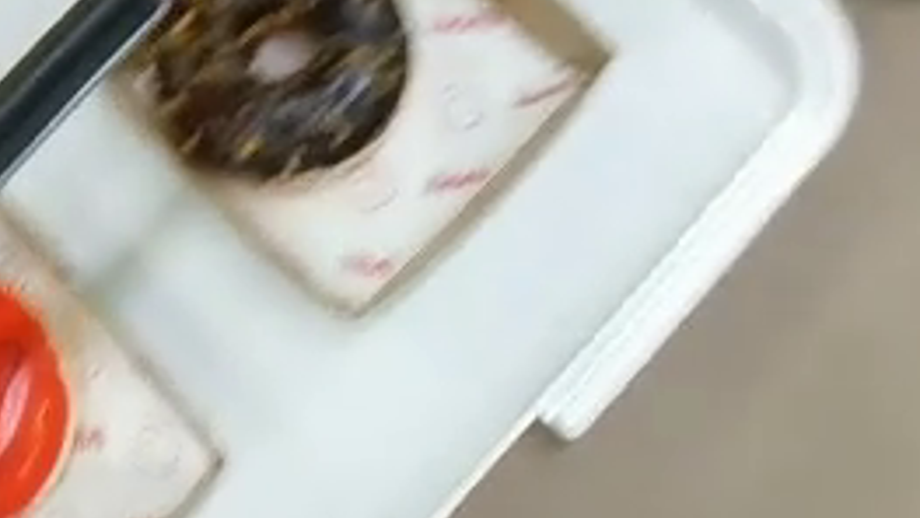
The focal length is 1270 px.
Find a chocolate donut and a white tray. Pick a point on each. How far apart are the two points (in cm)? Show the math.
Chocolate donut: pixel (281, 47), depth ≈ 43.0 cm
White tray: pixel (351, 428), depth ≈ 43.3 cm
Gap across the image ≈ 13.3 cm
Depth gap = 43.3 - 43.0 = 0.3 cm
Distance = √(gap across the image² + depth gap²) = √(13.3² + 0.3²) = 13.3 cm
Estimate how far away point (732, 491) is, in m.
0.429
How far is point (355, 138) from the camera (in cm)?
42.6
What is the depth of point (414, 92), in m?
0.448
